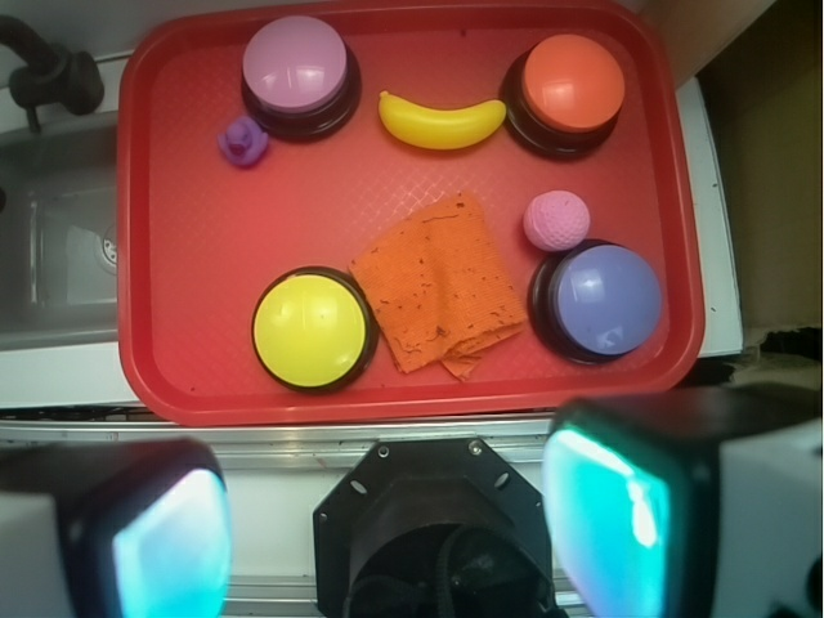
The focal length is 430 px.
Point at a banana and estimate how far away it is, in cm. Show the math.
Position in the image: (442, 120)
Edge pixels: (380, 118), (499, 127)
Size in the image = √((499 - 380)² + (127 - 118)²) = 119 px
Real size ≈ 8.4 cm
Depth = focal length × real size / size in the image = 430 × 8.4 / 119 = 30.4 cm
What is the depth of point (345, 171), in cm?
30.8
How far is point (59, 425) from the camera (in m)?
0.297
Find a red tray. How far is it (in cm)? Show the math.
Position in the image: (155, 385)
Edge pixels: (119, 221), (689, 195)
Size in the image = √((689 - 119)² + (221 - 195)²) = 571 px
Real size ≈ 40.8 cm
Depth = focal length × real size / size in the image = 430 × 40.8 / 571 = 30.7 cm
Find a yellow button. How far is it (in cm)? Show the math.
Position in the image: (309, 330)
Edge pixels: (252, 330), (366, 330)
Size in the image = 366 - 252 = 114 px
Real size ≈ 7.1 cm
Depth = focal length × real size / size in the image = 430 × 7.1 / 114 = 26.8 cm
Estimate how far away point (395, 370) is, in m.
0.297
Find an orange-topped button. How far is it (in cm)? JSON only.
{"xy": [567, 89], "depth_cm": 27.3}
